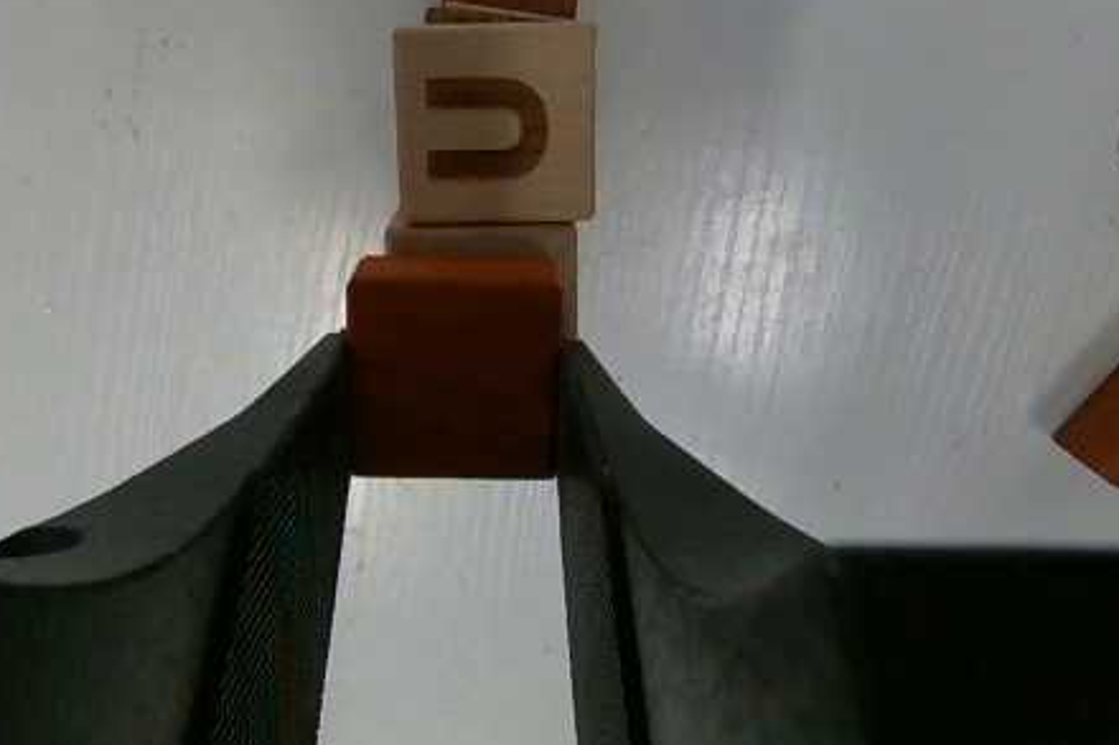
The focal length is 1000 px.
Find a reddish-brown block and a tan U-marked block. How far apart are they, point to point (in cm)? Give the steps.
Reddish-brown block: pixel (451, 334), depth ≈ 13.9 cm
Tan U-marked block: pixel (494, 97), depth ≈ 14.7 cm
Offset across the image ≈ 3.5 cm
Depth offset = 14.7 - 13.9 = 0.8 cm
Distance = sqrt(offset across the image^2 + depth offset^2) = sqrt(3.5^2 + 0.8^2) = 3.6 cm
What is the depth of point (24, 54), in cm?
23.4
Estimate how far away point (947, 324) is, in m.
0.248
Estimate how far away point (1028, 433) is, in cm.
25.4
